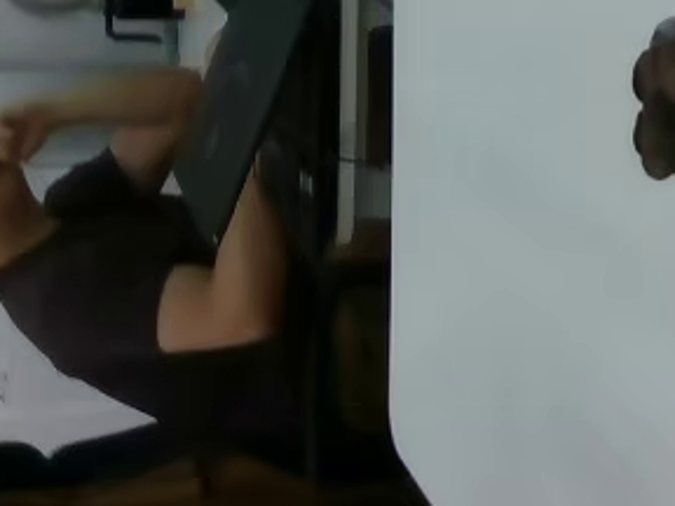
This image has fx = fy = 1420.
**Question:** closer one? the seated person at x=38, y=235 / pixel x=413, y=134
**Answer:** Pixel x=413, y=134, I think.

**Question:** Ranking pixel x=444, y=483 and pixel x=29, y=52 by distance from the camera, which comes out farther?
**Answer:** Farther: pixel x=29, y=52

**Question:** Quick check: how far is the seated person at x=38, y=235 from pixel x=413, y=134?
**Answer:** Looks like 1.41 meters.

